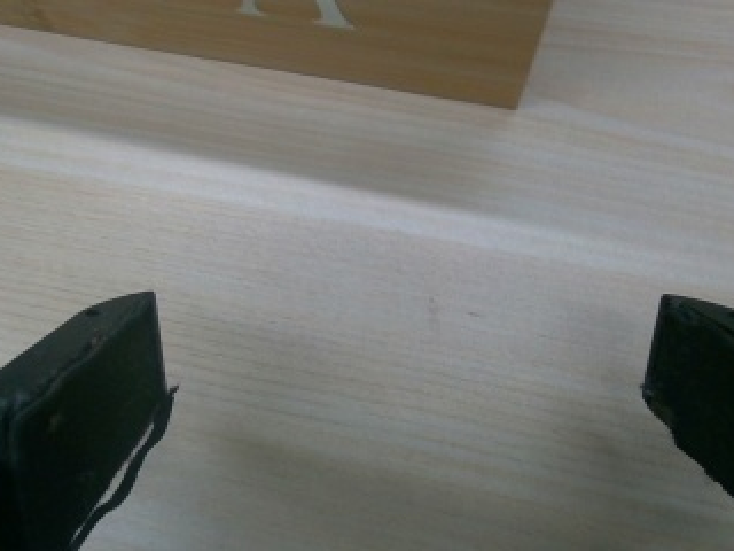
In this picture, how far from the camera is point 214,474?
Estimated at 10.6 centimeters.
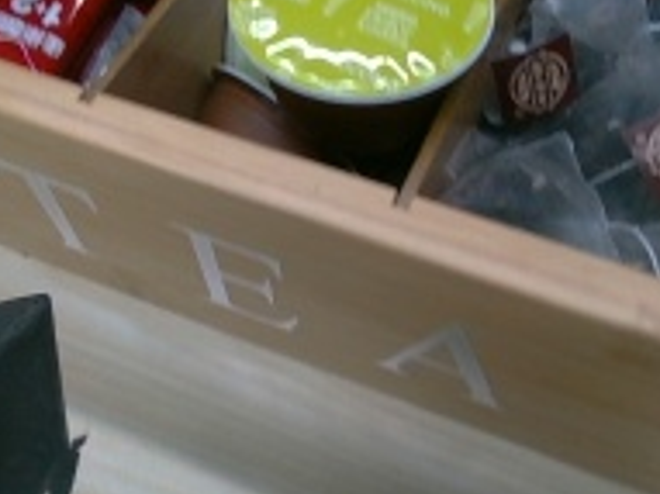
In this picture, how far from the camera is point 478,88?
Estimated at 17.2 centimeters.
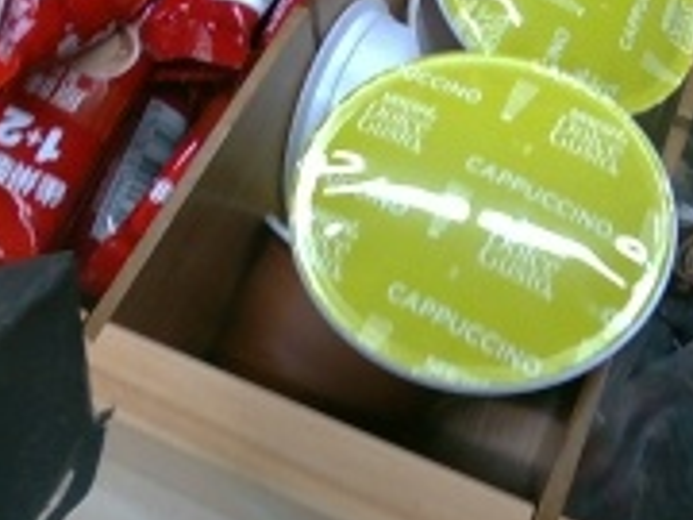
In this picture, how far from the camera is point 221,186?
Estimated at 14.5 centimeters.
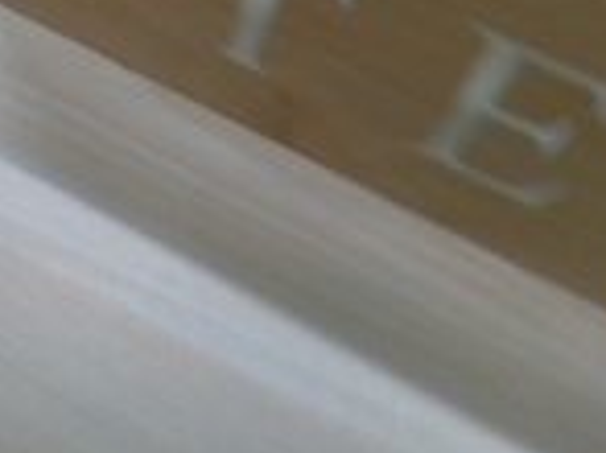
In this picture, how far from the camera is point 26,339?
Estimated at 16.3 centimeters.
